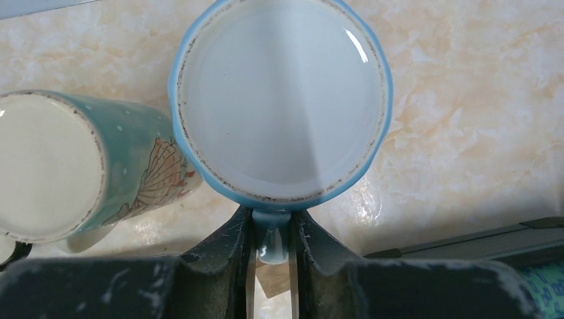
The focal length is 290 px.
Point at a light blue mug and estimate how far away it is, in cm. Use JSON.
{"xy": [282, 100], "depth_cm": 9.7}
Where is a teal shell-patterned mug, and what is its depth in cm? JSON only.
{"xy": [143, 163], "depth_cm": 16.5}
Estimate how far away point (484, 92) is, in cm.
26.2
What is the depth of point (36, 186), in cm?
13.7
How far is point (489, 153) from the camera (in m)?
0.27
